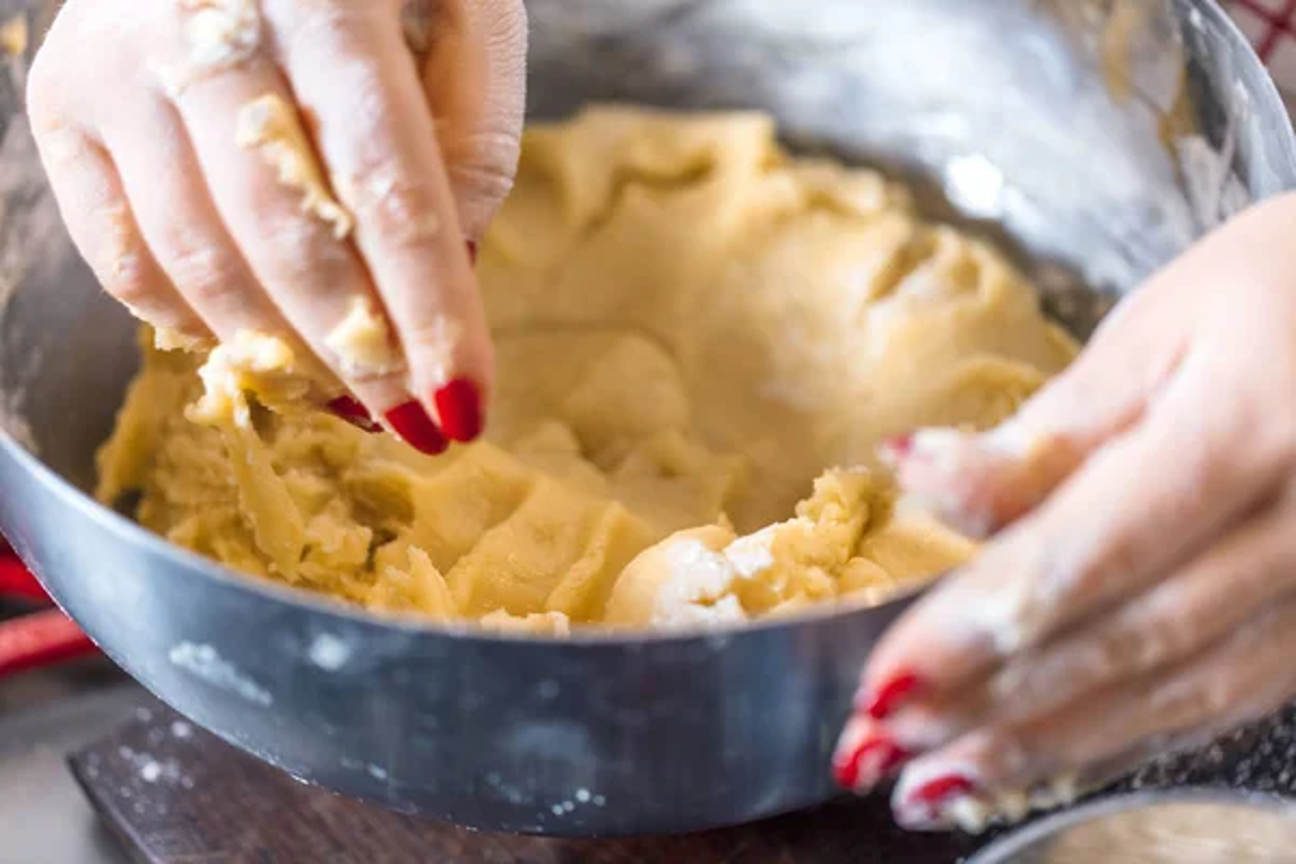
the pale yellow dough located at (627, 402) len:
0.190 meters
